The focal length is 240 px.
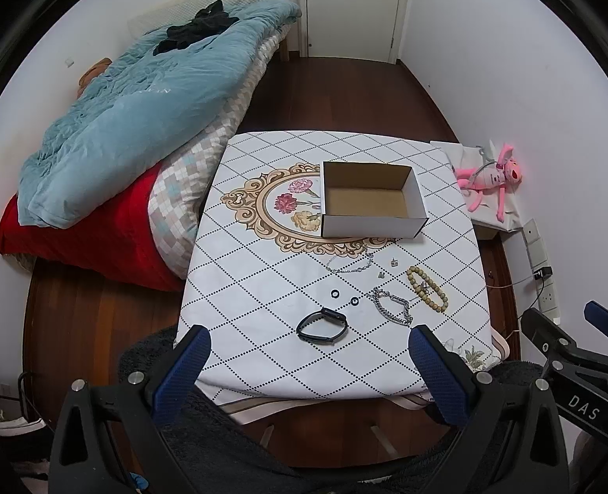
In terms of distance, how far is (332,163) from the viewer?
0.413 m

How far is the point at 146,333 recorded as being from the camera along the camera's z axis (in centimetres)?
74.3

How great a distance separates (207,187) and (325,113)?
1040 millimetres

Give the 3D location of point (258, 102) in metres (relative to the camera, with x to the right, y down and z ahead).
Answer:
(-0.299, -0.943, 1.345)

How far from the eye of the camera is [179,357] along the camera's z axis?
77 millimetres

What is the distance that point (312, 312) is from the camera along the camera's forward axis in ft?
1.199

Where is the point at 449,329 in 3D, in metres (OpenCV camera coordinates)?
(0.249, 0.139, 0.339)

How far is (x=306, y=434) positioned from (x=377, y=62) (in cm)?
270.7

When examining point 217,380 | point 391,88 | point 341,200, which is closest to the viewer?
point 217,380

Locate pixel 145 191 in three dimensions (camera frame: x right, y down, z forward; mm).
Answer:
(-337, -122, 422)

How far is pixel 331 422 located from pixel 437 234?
640 millimetres

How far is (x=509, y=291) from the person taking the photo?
28.22 inches

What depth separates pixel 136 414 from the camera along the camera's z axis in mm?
44

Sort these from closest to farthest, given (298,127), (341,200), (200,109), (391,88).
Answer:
(341,200) → (200,109) → (298,127) → (391,88)

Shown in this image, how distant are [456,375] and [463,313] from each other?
0.374m

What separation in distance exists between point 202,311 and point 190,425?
0.190 metres

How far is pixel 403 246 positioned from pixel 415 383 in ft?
0.785

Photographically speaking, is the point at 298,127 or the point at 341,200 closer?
the point at 341,200

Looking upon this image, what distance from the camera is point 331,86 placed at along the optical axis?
1.437 meters

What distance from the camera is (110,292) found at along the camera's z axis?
2.645ft

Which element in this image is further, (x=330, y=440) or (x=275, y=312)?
(x=330, y=440)

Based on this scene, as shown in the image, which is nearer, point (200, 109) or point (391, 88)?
point (200, 109)

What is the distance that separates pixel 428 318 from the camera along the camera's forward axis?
351 millimetres
